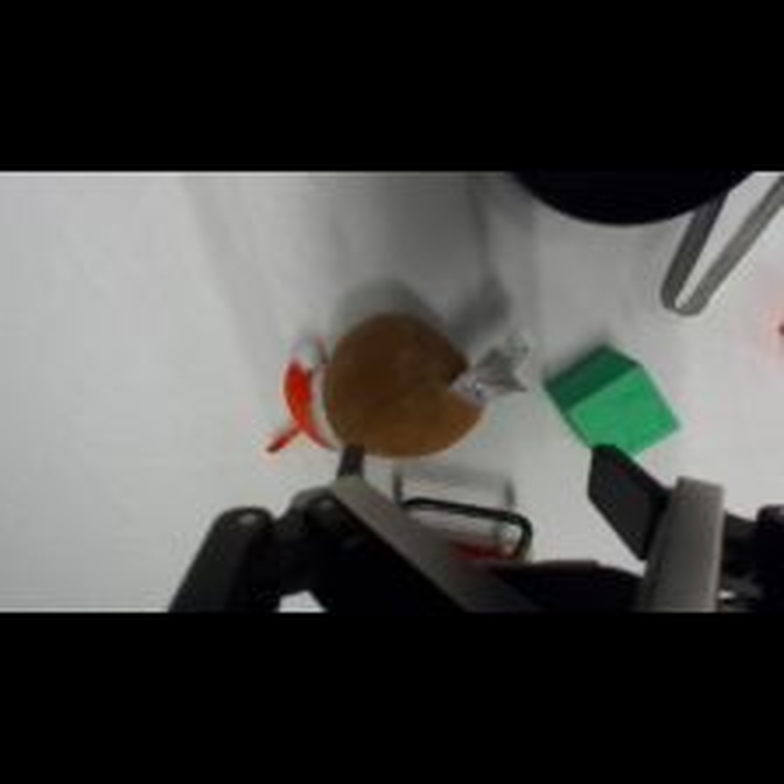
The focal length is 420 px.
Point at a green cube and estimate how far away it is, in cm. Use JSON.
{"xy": [610, 397], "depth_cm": 28.0}
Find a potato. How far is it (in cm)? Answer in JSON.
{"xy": [400, 383], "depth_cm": 25.5}
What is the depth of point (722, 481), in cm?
35.5
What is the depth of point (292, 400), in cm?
30.3
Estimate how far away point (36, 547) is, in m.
0.392
